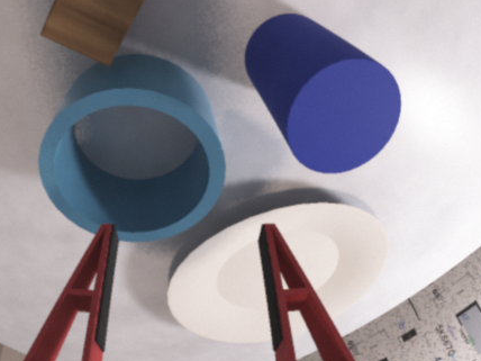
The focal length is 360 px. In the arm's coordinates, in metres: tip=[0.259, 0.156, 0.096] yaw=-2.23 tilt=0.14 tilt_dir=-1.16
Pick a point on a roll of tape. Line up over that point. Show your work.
Roll of tape: pixel (133, 197)
Spot straight below the gripper: (176, 100)
Error right in the image ≈ -0.028 m
Error up in the image ≈ -0.055 m
Image right, in the arm's axes = (cos(yaw), sin(yaw)) = (cos(-2.23), sin(-2.23)) = (-0.612, -0.790)
Image up, in the arm's axes = (-sin(yaw), cos(yaw)) = (0.790, -0.612)
Move = error right × image right + error up × image up = -0.028 × (-0.612, -0.790) + (-0.055) × (0.790, -0.612) = (-0.026, 0.056) m
Goal = tip + move = (0.259, 0.156) + (-0.026, 0.056) = (0.233, 0.212) m
Distance to move = √((-0.026)² + 0.056²) = 0.062 m
Lined up before the move (within 0.02 m)? 0.062 ≥ 0.02, so no
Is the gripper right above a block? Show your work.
Block: pixel (93, 11)
Spot straight below the gripper: (176, 100)
Error right in the image ≈ -0.035 m
Error up in the image ≈ 0.060 m
Image right, in the arm's axes = (cos(yaw), sin(yaw)) = (cos(-2.23), sin(-2.23)) = (-0.612, -0.790)
Image up, in the arm's axes = (-sin(yaw), cos(yaw)) = (0.790, -0.612)
Move = error right × image right + error up × image up = -0.035 × (-0.612, -0.790) + 0.060 × (0.790, -0.612) = (0.069, -0.009) m
Goal = tip + move = (0.259, 0.156) + (0.069, -0.009) = (0.328, 0.147) m
Distance to move = √(0.069² + (-0.009)²) = 0.070 m
Lined up (within 0.02 m)? 0.070 ≥ 0.02, so no
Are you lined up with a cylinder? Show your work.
Cylinder: pixel (323, 92)
Spot straight below the gripper: (176, 100)
Error right in the image ≈ 0.050 m
Error up in the image ≈ 0.039 m
Image right, in the arm's axes = (cos(yaw), sin(yaw)) = (cos(-2.23), sin(-2.23)) = (-0.612, -0.790)
Image up, in the arm's axes = (-sin(yaw), cos(yaw)) = (0.790, -0.612)
Move = error right × image right + error up × image up = 0.050 × (-0.612, -0.790) + 0.039 × (0.790, -0.612) = (0.000, -0.063) m
Goal = tip + move = (0.259, 0.156) + (0.000, -0.063) = (0.259, 0.093) m
Distance to move = √(0.000² + (-0.063)²) = 0.063 m
Lined up (within 0.02 m)? 0.063 ≥ 0.02, so no
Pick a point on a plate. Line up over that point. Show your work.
Plate: pixel (234, 276)
Spot straight below the gripper: (176, 100)
Error right in the image ≈ 0.046 m
Error up in the image ≈ -0.159 m
Image right, in the arm's axes = (cos(yaw), sin(yaw)) = (cos(-2.23), sin(-2.23)) = (-0.612, -0.790)
Image up, in the arm's axes = (-sin(yaw), cos(yaw)) = (0.790, -0.612)
Move = error right × image right + error up × image up = 0.046 × (-0.612, -0.790) + (-0.159) × (0.790, -0.612) = (-0.154, 0.061) m
Goal = tip + move = (0.259, 0.156) + (-0.154, 0.061) = (0.105, 0.217) m
Distance to move = √((-0.154)² + 0.061²) = 0.166 m
Lined up before the move (within 0.02 m)? 0.166 ≥ 0.02, so no
